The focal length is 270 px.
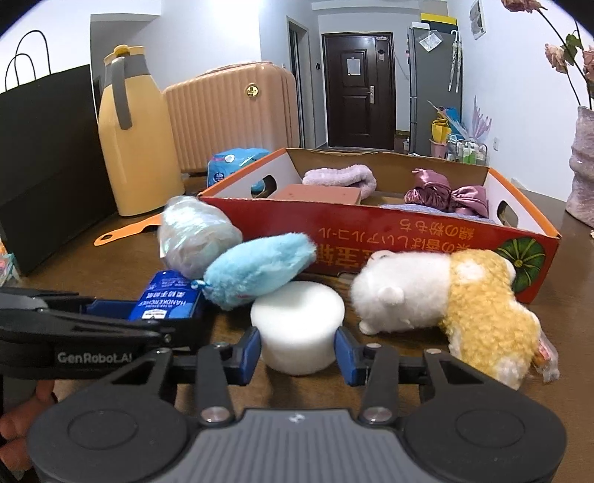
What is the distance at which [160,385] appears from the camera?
6.6 cm

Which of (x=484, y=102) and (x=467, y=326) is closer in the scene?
(x=467, y=326)

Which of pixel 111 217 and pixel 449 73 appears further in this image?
pixel 449 73

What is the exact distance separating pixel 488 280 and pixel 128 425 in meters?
0.183

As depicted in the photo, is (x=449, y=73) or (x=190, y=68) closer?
(x=449, y=73)

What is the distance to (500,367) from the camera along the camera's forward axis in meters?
0.111

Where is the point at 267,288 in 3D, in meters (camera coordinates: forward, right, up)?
(0.171, -0.019, -0.012)

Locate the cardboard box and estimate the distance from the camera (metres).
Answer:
(408, 238), 0.197 metres

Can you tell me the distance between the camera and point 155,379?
0.225 feet

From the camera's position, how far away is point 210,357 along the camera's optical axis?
86 millimetres

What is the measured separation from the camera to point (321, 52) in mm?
3502

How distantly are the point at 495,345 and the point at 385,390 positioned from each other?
0.094 meters

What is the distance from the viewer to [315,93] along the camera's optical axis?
141.41 inches

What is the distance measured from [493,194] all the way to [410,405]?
1.049 feet

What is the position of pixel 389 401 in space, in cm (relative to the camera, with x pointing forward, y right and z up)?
(6.2, 2.3, -3.4)

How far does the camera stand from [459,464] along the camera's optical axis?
1.41 inches

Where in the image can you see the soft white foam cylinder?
(297, 327)

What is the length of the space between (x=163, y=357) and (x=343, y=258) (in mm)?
173

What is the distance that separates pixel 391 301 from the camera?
0.158 metres
